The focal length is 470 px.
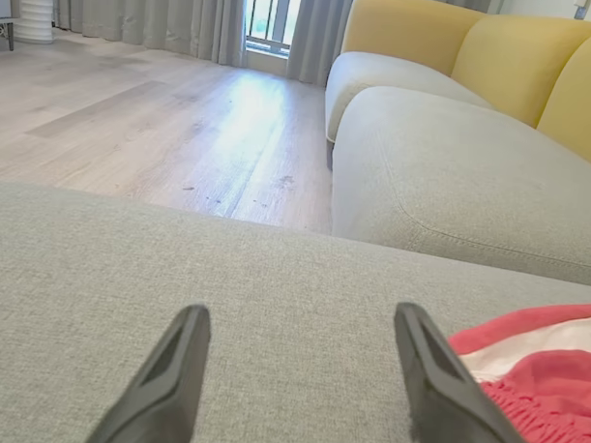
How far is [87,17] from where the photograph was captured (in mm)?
3514

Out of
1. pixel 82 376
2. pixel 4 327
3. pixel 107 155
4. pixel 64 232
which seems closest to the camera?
pixel 82 376

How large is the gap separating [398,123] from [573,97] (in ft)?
2.335

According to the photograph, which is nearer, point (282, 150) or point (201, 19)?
point (282, 150)

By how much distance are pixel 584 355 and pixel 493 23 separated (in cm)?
237.9

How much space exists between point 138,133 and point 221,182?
466 mm

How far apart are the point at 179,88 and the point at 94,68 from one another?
0.479 metres

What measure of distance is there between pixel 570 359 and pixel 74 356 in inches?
9.14

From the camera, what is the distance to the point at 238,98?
104.33 inches

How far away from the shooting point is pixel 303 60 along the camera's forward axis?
358.5 centimetres

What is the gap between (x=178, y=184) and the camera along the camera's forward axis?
1402mm

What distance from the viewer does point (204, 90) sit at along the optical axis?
2.657 meters

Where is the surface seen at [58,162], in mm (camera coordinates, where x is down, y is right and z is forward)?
(-167, -673, 1372)

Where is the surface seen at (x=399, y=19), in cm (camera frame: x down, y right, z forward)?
(-105.5, 55.0, 262.2)

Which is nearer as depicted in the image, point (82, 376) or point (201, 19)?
point (82, 376)

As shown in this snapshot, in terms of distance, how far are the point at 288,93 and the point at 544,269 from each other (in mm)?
2635

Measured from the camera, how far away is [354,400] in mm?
212

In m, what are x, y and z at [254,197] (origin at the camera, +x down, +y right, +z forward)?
(-0.067, -0.120, 1.419)

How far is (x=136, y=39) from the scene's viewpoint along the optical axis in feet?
11.744

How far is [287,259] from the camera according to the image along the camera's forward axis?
0.338 meters

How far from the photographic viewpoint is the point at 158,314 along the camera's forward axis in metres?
0.248

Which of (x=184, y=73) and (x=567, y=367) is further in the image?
(x=184, y=73)

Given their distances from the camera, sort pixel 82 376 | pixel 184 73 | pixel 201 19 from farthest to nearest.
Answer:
pixel 201 19, pixel 184 73, pixel 82 376
